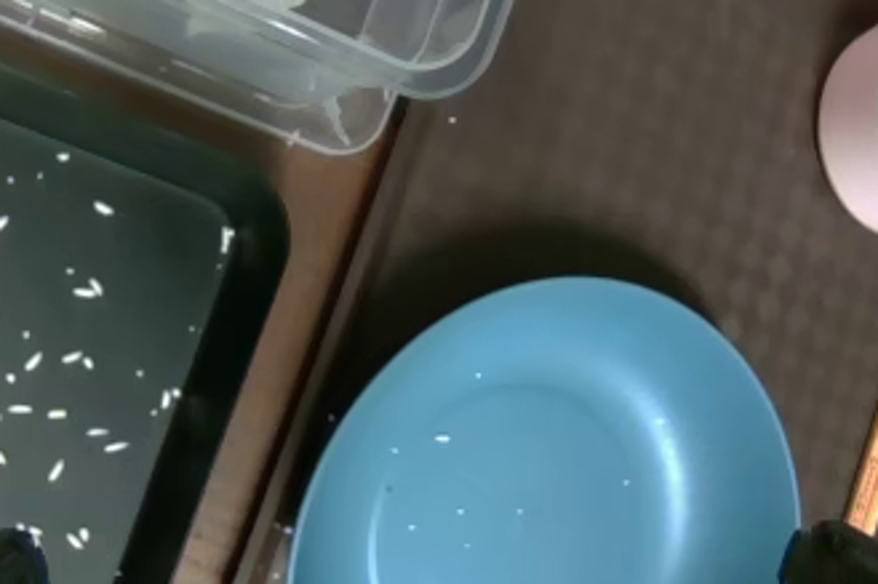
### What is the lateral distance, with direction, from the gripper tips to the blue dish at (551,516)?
0.055 m right

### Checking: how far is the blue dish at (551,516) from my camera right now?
0.339 m

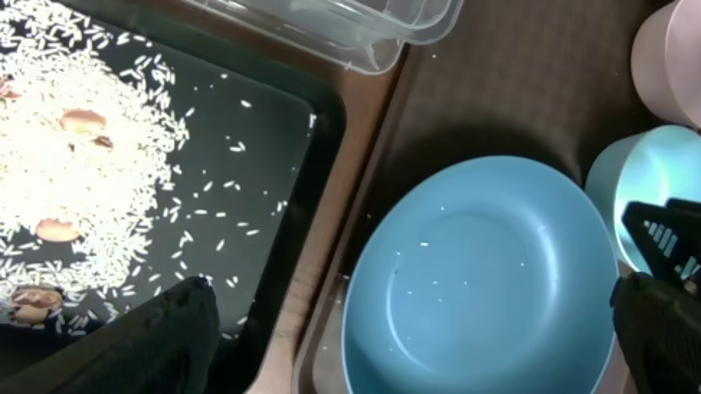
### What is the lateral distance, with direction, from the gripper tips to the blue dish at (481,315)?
0.050 m right

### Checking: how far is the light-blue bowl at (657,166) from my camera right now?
0.389 m

